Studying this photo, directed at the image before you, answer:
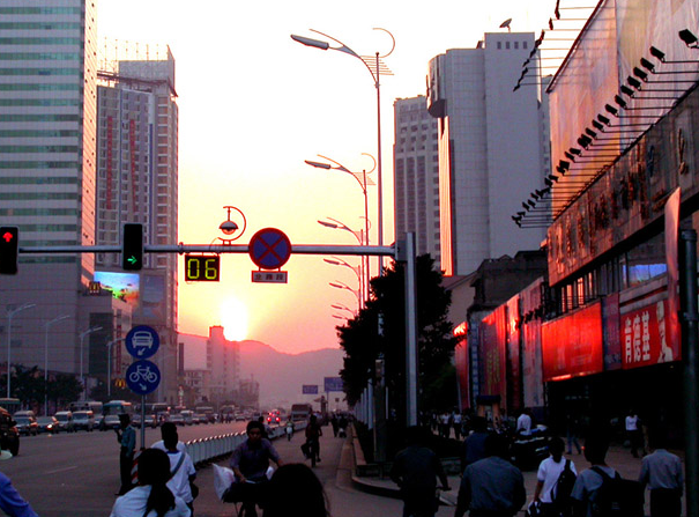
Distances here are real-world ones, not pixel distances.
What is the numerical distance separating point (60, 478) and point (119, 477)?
1.69 m

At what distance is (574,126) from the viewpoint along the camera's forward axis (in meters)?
48.9

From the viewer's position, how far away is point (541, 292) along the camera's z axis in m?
58.1

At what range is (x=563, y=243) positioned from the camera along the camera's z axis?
5206 centimetres

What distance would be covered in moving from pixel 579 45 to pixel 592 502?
41178mm

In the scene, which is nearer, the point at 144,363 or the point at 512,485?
the point at 512,485

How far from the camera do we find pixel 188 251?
24.6m

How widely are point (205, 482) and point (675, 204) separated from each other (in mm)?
26066

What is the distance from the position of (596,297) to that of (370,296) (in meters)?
15.8

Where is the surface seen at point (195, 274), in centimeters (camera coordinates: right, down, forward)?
(-332, 35, 2456)

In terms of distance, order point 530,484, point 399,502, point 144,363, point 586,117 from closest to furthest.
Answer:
point 144,363 → point 399,502 → point 530,484 → point 586,117

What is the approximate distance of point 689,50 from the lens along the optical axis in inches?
1320

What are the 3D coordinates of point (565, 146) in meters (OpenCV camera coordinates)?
(9.62, -4.99, 50.97)

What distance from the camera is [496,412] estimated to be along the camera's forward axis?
74915mm

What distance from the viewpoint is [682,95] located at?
33.7m

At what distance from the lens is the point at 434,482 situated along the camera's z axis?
13.1 m

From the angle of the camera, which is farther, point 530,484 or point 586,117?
point 586,117

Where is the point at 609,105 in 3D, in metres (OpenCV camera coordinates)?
(8.73, -5.12, 38.45)

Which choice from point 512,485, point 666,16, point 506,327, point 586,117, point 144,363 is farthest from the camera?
point 506,327

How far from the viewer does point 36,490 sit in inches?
1005

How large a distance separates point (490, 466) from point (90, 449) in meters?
41.2

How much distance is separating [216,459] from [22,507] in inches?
1297
